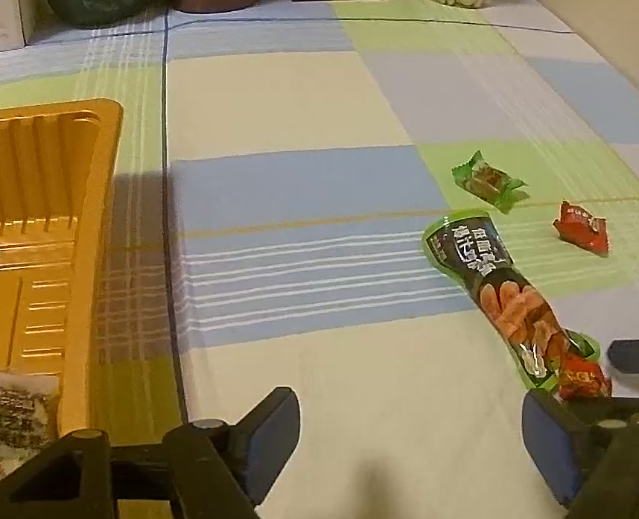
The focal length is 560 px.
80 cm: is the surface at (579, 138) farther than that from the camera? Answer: no
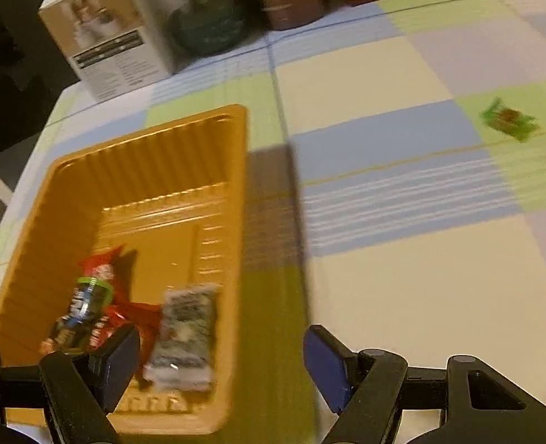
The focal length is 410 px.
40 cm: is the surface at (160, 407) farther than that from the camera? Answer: no
